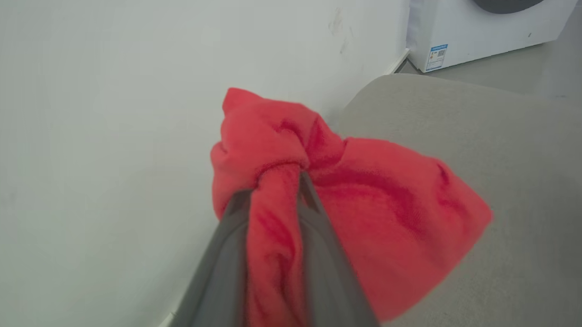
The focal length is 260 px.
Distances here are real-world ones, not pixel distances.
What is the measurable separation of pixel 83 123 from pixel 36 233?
17.6 centimetres

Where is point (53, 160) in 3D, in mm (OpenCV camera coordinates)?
(-317, -4, 328)

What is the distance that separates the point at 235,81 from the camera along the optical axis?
48.2 centimetres

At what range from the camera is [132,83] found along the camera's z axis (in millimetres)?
360

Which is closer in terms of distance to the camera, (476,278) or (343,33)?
(476,278)

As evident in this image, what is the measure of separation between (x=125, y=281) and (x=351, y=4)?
0.799 m

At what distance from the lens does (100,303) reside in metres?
0.478

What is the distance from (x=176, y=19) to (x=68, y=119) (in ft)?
0.656

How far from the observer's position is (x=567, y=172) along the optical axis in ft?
1.895

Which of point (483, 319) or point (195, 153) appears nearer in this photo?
point (483, 319)

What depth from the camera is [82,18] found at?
288mm

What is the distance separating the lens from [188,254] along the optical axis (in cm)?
59.3

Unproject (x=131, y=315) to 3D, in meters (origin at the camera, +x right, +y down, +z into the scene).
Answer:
(-0.327, 0.313, 0.522)

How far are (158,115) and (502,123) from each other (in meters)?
0.859

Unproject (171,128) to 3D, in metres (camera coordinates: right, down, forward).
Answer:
(-0.203, -0.059, 0.431)

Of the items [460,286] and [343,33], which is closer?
[460,286]

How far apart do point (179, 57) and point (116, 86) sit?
0.101 m

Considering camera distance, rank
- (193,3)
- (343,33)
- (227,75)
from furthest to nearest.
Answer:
1. (343,33)
2. (227,75)
3. (193,3)

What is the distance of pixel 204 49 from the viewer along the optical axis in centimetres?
41.4

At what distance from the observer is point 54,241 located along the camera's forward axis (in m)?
0.372

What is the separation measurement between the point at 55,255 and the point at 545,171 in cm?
100.0

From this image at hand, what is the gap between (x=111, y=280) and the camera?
47.3 cm

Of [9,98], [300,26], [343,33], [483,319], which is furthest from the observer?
[343,33]
